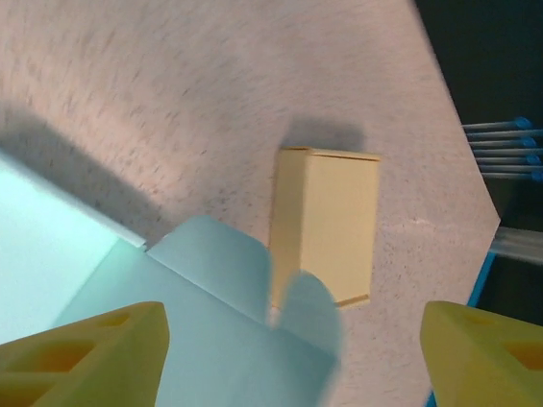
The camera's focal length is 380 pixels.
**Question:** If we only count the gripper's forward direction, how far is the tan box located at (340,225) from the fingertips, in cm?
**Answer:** approx. 23 cm

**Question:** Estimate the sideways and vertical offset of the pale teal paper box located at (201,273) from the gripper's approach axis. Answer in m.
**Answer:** 0.05 m left; 0.07 m down

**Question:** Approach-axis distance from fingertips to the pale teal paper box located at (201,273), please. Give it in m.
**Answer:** approx. 0.10 m

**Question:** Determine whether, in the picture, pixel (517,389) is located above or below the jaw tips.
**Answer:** below

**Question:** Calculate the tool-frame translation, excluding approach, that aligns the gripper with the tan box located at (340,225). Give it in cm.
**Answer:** 5 cm right; 12 cm down

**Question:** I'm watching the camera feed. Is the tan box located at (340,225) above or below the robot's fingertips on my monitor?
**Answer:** above

